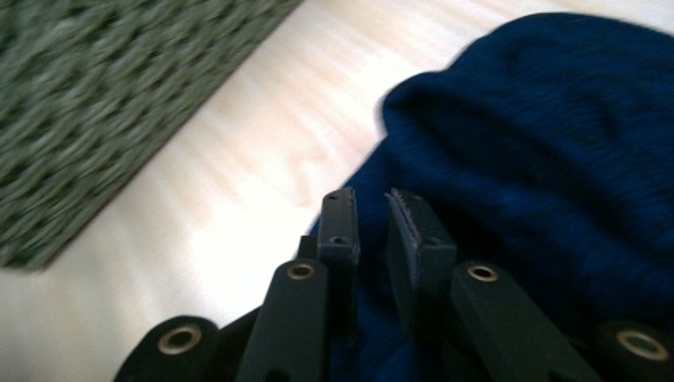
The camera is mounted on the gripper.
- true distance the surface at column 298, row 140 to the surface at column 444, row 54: 0.077 m
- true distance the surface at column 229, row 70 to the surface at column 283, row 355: 0.181 m
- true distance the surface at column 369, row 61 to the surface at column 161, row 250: 0.142 m
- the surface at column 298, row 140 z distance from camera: 0.167 m
